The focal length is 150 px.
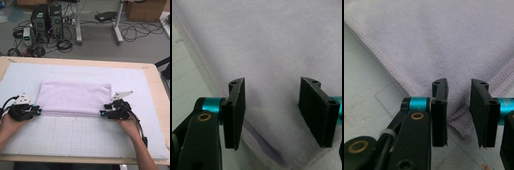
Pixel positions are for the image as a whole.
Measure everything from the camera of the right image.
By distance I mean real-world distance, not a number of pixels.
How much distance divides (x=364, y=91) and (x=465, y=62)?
85mm

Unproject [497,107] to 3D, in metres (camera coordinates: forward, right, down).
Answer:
(0.067, 0.031, 0.010)

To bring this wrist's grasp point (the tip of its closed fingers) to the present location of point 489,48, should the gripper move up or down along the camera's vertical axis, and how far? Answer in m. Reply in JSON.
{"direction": "up", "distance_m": 0.039}

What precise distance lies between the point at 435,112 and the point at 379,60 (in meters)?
0.072

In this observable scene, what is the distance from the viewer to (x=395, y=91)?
12.3cm

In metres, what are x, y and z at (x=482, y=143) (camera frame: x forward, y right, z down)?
(0.075, 0.027, 0.029)

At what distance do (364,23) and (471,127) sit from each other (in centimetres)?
14.2

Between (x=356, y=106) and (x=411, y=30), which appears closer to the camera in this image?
(x=356, y=106)

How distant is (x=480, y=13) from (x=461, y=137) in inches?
5.36

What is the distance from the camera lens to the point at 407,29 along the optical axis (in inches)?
6.03

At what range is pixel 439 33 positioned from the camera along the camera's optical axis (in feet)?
0.486

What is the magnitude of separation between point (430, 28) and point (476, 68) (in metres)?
0.066

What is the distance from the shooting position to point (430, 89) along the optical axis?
0.107 meters

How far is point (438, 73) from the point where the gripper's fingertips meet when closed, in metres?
0.021

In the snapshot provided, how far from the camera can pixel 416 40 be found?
0.469 feet

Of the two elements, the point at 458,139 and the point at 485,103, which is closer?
the point at 485,103

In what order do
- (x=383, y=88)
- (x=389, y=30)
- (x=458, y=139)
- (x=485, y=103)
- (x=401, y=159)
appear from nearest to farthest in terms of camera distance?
(x=401, y=159) < (x=485, y=103) < (x=458, y=139) < (x=383, y=88) < (x=389, y=30)

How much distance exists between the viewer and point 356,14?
167 mm

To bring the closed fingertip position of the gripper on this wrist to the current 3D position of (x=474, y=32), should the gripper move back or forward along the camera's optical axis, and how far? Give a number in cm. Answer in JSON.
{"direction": "forward", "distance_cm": 3.8}

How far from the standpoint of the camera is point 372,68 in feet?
0.459

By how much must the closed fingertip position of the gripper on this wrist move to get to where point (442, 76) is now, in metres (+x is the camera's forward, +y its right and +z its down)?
(0.003, -0.011, -0.013)

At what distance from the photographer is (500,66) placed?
12.0cm

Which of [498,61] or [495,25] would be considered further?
[495,25]

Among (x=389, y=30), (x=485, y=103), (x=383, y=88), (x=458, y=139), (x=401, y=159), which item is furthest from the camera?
(x=389, y=30)

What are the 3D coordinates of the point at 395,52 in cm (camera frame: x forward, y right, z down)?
(13.3, -2.8, -2.7)

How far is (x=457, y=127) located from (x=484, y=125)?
0.024m

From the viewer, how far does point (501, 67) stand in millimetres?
120
